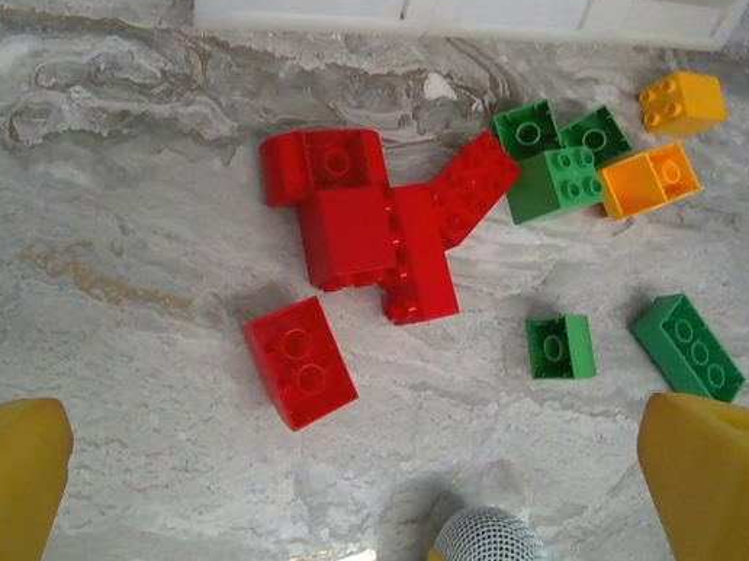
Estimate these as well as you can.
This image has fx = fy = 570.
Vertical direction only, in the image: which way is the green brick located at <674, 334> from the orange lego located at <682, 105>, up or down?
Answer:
down
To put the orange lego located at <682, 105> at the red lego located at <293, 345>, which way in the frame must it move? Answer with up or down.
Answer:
down
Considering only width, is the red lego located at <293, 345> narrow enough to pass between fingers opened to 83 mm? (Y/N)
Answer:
Y
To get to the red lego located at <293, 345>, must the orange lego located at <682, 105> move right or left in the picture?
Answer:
left
